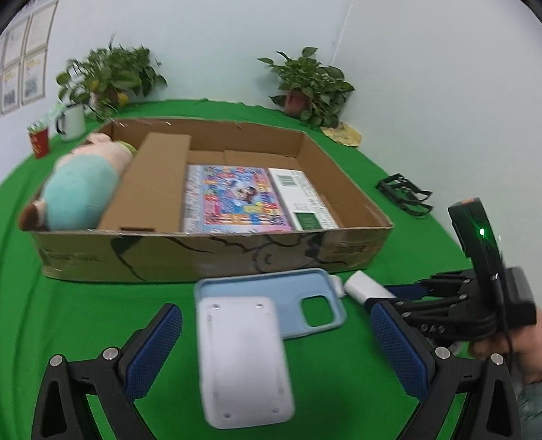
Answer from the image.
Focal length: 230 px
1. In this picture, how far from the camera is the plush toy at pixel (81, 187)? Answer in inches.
6.2 in
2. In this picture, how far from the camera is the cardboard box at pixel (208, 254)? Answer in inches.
7.5 in
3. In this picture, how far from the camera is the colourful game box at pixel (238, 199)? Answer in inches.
11.3 in
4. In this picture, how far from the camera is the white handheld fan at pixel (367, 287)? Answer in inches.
9.2 in
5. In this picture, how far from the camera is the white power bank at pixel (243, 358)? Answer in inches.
5.6 in
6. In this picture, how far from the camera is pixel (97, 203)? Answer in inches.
6.7 in
